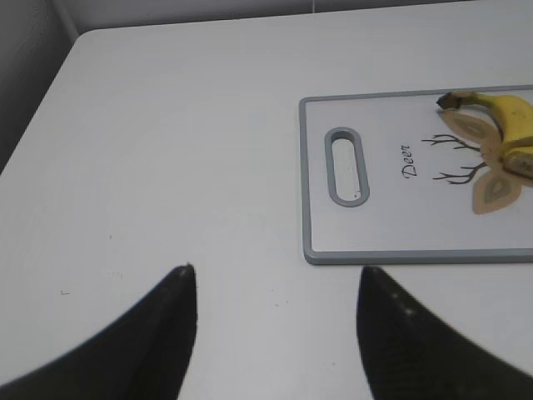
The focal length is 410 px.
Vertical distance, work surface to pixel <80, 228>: 0.0cm
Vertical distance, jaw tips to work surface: 22.0cm
